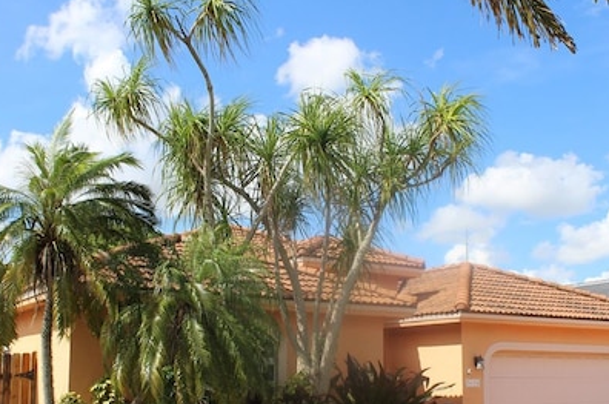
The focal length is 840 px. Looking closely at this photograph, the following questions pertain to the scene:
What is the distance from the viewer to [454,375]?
1725cm

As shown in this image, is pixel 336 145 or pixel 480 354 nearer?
pixel 336 145

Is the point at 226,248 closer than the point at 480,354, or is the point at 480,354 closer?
the point at 226,248

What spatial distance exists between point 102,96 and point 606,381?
44.6 ft

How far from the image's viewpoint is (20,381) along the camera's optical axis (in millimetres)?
15433

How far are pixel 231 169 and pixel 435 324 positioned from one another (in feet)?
20.5

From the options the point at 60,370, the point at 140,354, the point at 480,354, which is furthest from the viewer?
the point at 480,354

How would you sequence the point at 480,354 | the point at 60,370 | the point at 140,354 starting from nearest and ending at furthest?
the point at 140,354, the point at 60,370, the point at 480,354

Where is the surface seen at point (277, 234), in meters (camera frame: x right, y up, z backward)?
(-0.46, -0.56, -14.43)

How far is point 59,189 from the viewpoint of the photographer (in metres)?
12.0

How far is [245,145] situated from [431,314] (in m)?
6.14

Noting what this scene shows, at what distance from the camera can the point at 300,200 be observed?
1448cm

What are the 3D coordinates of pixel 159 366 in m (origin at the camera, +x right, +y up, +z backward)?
(-1.95, -2.21, -11.14)

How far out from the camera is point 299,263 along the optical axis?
58.7 feet

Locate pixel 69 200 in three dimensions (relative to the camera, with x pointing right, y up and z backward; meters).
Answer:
(-3.39, 0.02, -12.10)

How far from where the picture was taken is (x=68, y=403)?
13063 mm

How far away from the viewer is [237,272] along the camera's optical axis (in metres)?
11.9

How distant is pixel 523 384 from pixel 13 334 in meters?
11.1

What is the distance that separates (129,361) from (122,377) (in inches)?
9.6

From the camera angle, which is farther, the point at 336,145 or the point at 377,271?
the point at 377,271

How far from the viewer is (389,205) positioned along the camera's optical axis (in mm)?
14243

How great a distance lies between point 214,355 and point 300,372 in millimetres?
2929

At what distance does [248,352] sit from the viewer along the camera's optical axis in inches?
452
